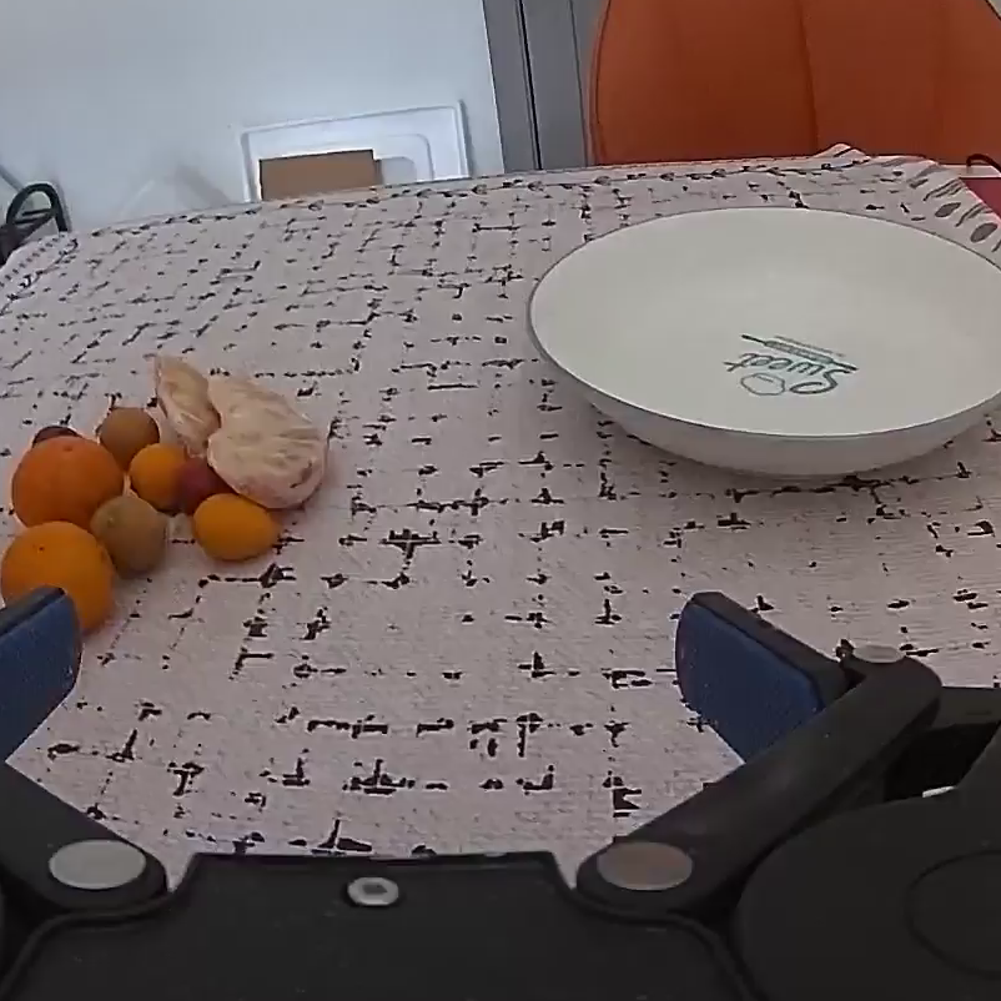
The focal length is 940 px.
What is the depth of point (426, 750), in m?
0.23
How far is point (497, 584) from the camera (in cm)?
28.0
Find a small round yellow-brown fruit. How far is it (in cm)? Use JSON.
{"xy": [129, 521], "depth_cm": 30.8}
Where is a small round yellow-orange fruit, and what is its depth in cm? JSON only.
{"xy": [51, 554], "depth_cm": 27.9}
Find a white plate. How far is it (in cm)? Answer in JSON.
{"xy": [759, 341], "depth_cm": 37.3}
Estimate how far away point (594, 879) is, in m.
0.06
